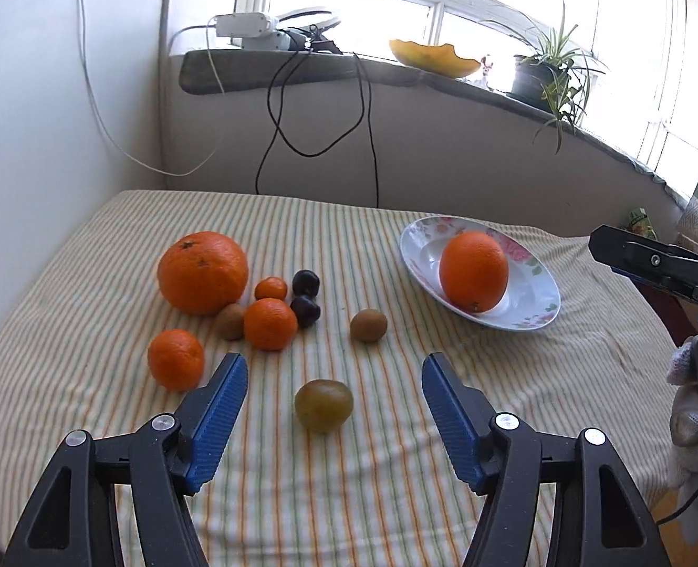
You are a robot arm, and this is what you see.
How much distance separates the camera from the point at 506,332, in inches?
10.9 in
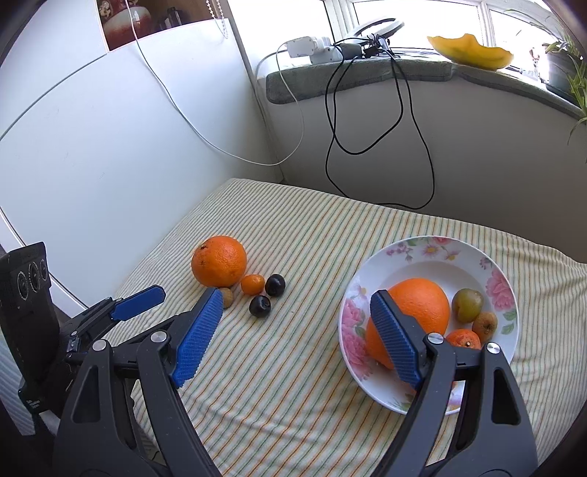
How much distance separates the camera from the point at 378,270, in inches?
8.3 in
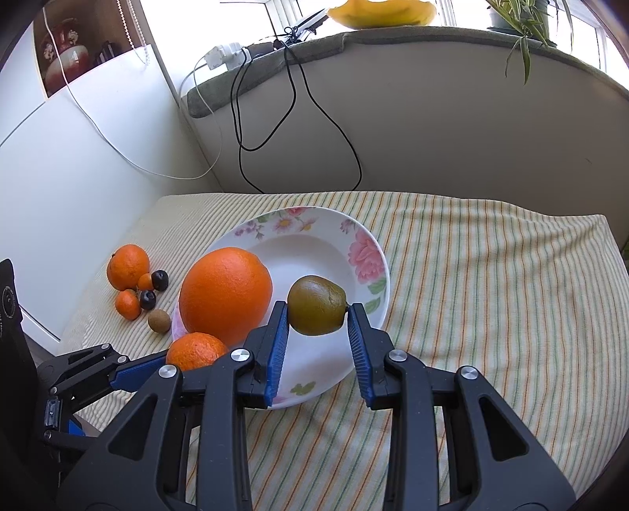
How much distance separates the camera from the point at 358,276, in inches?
6.7 in
